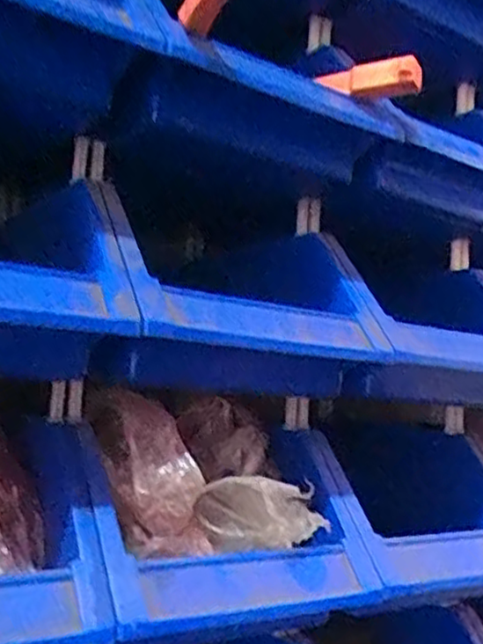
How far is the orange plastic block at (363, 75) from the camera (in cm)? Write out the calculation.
Endpoints: (314, 81), (419, 61)
Real size ≈ 8.2 cm
Apparent size = sqrt((419 - 314)^2 + (81 - 61)^2) = 107 px
Focal length ≈ 690 px
Distance = focal length * real size / apparent size = 690 * 8.2 / 107 = 52.9 cm
